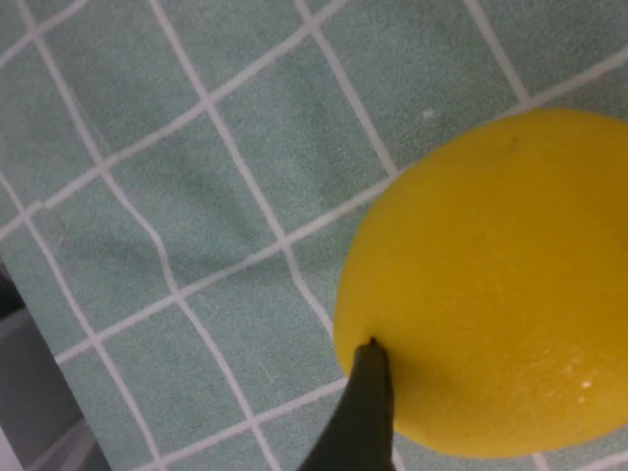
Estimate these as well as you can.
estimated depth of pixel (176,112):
0.179m
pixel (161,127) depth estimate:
0.182m
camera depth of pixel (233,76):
0.172m
